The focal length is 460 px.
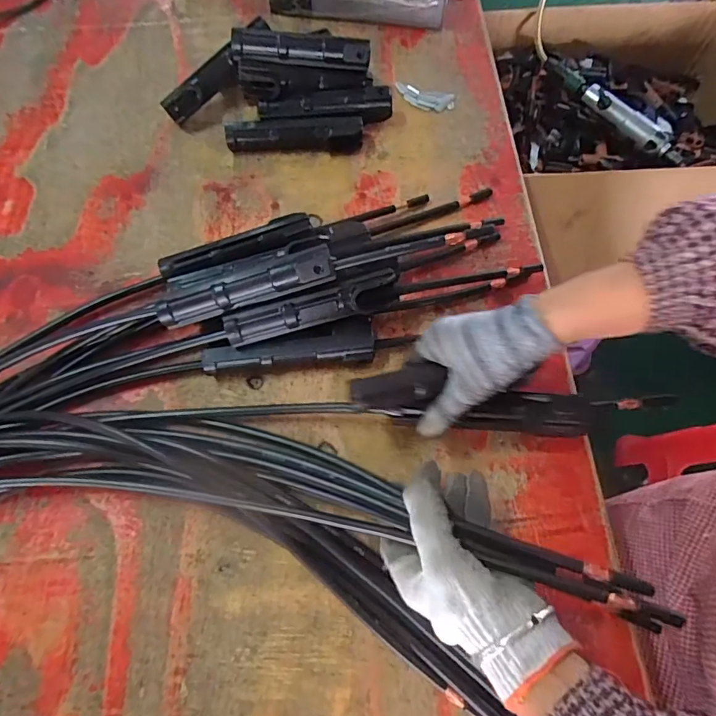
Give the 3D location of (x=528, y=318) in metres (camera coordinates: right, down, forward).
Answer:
(0.114, -0.026, 0.311)

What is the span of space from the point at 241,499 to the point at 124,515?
11.0cm

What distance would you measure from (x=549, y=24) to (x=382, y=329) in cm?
70.6

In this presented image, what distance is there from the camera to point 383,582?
0.360m

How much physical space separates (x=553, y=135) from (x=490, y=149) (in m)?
0.349

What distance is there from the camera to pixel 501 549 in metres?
0.324

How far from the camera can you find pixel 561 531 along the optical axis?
387 mm

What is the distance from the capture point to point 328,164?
550 mm

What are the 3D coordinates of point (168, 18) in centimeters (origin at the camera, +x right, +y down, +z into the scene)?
(-27.0, -48.3, 66.2)

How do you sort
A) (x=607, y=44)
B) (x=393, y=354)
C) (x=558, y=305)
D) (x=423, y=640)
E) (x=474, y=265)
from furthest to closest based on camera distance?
1. (x=607, y=44)
2. (x=474, y=265)
3. (x=393, y=354)
4. (x=423, y=640)
5. (x=558, y=305)

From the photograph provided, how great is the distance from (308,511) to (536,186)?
52.7 cm

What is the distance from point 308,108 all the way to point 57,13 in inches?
17.50

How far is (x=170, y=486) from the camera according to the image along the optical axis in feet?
1.233

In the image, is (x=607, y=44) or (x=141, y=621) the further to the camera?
(x=607, y=44)

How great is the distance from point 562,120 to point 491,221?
433 millimetres

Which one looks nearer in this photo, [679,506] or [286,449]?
[286,449]

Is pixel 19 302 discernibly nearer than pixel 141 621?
No

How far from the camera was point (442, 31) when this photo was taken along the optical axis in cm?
63.3

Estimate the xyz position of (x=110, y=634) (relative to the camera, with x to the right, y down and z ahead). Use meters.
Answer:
(-0.192, 0.214, 0.360)

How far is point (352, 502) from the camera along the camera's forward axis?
1.214 ft

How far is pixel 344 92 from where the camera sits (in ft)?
1.802

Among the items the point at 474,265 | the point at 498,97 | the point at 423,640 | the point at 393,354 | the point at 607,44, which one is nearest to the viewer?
the point at 423,640

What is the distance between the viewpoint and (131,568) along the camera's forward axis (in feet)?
1.234
